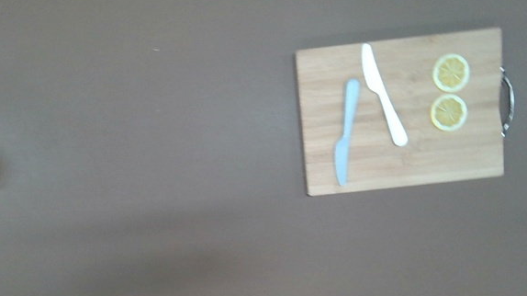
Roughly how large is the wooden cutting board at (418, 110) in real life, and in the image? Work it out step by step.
True size ≈ 32.6 cm
Edge pixels: (301, 122), (498, 102)
Size in the image = √((498 − 301)² + (122 − 102)²) = 198 px
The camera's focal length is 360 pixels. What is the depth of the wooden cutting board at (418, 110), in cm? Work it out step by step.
Depth = focal length × true size / size in the image = 360 × 32.6 / 198 = 59.3 cm
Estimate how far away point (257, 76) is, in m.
0.591
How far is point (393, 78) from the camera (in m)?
0.580
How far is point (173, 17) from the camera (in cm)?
58.3
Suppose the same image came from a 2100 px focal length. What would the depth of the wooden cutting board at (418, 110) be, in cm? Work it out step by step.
Depth = focal length × true size / size in the image = 2100 × 32.6 / 198 = 345.8 cm
